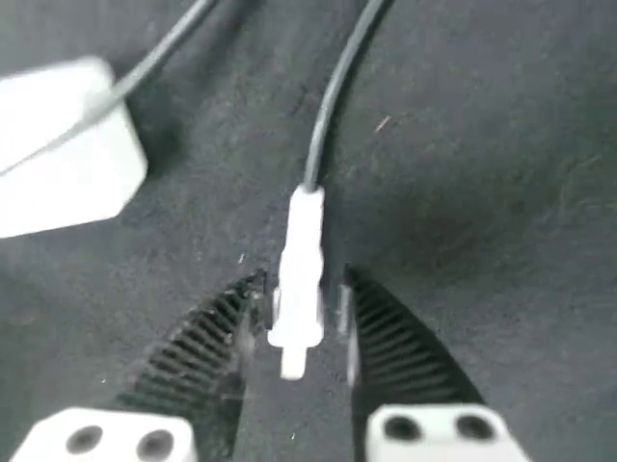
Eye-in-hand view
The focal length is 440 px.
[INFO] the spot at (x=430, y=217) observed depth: 12.0 centimeters
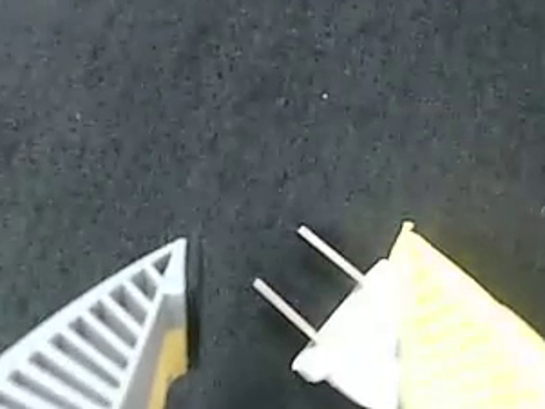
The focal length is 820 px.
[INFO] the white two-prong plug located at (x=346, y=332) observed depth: 14.1 centimeters
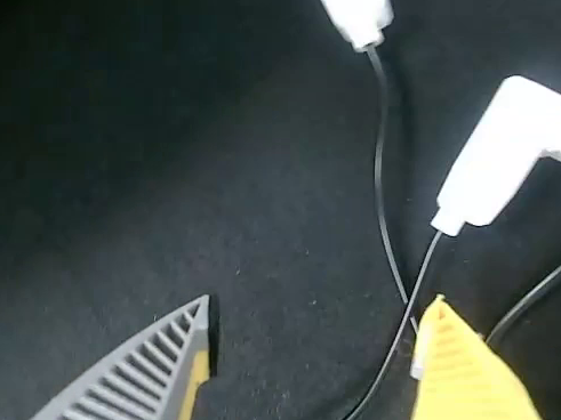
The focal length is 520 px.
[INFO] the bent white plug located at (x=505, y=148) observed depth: 17.6 centimeters
